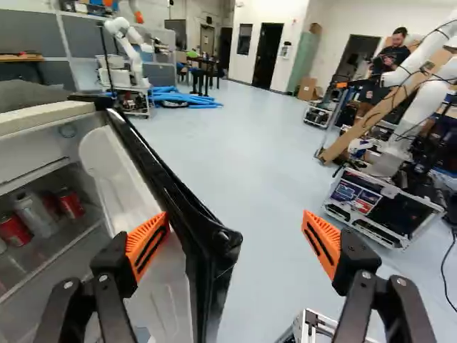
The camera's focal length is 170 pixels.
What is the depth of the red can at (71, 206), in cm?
56.8
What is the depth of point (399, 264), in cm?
110.0
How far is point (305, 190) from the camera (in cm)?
161.6
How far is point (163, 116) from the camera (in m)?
2.709
